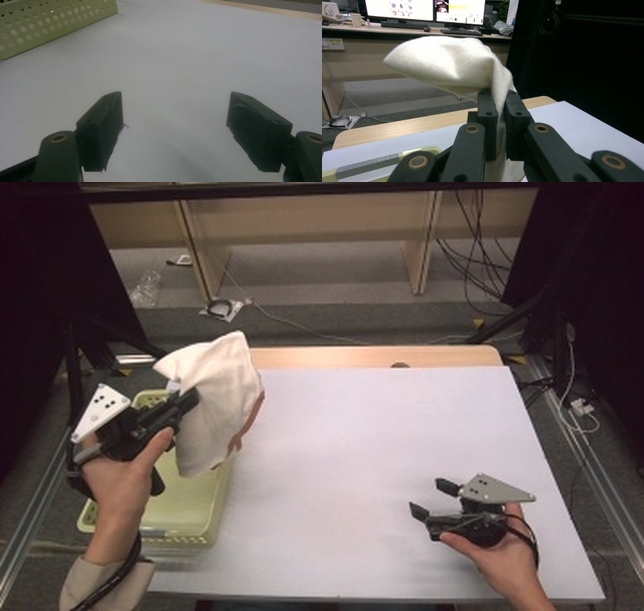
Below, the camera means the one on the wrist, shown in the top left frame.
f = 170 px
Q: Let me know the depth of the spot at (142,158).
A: Looks like 14.8 cm.
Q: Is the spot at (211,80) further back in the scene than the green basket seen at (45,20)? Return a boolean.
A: false
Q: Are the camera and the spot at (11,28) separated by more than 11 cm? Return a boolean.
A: true
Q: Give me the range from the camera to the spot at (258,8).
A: The camera is 41.3 cm from the spot at (258,8).
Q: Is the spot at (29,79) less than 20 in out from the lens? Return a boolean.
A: true
